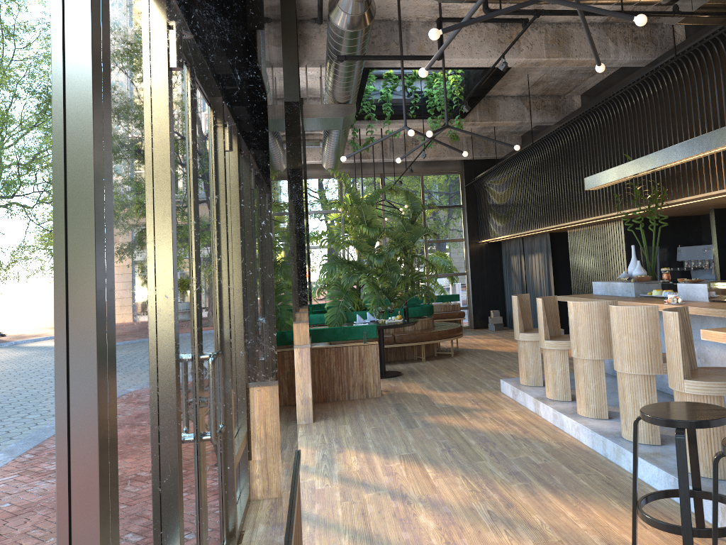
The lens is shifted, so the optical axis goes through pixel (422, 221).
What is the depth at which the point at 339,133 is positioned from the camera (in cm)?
920

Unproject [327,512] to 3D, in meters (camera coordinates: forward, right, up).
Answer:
(3.89, -0.58, -1.79)

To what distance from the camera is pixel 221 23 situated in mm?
1553

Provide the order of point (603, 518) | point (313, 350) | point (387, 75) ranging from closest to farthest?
1. point (603, 518)
2. point (313, 350)
3. point (387, 75)

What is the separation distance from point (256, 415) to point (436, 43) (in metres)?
6.66

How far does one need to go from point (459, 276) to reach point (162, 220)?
13727mm

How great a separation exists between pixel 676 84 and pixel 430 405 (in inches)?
171

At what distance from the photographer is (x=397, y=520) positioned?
3705 mm

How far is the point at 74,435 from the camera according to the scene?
136cm

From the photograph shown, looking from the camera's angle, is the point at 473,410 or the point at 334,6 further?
the point at 473,410

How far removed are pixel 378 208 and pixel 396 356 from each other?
4.31 meters

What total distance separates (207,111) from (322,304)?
12.8m

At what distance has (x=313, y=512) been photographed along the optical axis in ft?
12.8

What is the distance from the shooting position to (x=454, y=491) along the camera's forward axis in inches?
163

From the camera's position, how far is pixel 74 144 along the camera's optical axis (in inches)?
55.5

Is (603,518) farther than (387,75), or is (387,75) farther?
(387,75)

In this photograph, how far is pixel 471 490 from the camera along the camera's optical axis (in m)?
4.13

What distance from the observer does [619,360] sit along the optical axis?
15.0 ft

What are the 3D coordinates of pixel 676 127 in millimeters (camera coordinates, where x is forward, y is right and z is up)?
(6829, 2743, 1027)

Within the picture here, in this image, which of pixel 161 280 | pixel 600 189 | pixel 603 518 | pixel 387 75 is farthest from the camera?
pixel 387 75

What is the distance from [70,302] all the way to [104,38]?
2.06 feet

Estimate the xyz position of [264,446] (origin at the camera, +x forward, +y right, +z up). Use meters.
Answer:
(1.49, -0.37, -0.53)

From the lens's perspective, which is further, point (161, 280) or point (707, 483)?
point (707, 483)
